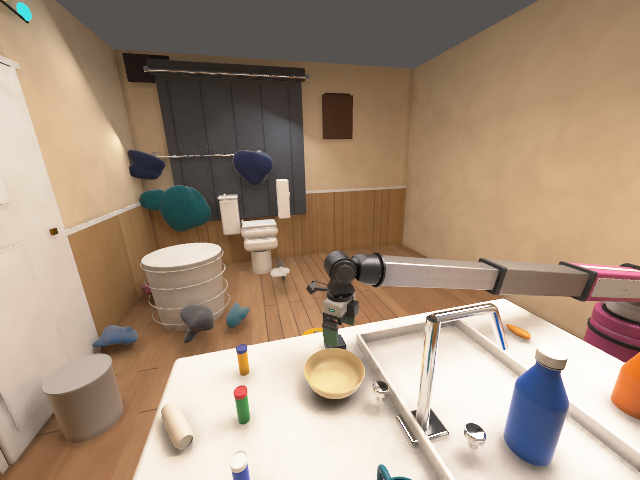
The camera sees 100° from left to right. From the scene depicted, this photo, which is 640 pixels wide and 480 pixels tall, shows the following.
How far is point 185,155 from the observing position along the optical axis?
3.224 metres

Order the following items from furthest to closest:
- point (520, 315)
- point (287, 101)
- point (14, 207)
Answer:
point (287, 101) → point (14, 207) → point (520, 315)

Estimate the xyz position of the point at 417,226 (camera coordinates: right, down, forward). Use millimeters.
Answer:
(1483, -205, 4054)

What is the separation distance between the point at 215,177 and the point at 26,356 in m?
2.444

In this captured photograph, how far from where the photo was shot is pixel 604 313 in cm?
106.0

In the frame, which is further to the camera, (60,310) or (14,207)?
(60,310)

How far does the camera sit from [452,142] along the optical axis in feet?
10.528

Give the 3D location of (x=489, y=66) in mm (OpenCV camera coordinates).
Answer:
(1681, -1721, 2643)

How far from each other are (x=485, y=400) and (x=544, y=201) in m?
2.359

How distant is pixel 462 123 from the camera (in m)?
3.036

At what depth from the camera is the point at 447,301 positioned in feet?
8.825

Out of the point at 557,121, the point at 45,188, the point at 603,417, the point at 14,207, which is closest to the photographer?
the point at 603,417

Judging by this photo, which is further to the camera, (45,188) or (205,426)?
(45,188)

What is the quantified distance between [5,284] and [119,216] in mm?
1429

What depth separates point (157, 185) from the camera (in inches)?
131.88

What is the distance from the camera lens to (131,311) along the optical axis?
2.650 m

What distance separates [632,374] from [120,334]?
8.728 feet

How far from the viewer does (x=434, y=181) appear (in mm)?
3586

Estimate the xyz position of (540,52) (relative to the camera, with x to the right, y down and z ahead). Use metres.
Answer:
(1.812, -1.540, 2.189)

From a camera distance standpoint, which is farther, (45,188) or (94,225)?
(94,225)

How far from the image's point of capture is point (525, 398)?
468 millimetres

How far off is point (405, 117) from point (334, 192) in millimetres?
1521

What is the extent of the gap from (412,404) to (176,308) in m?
2.121
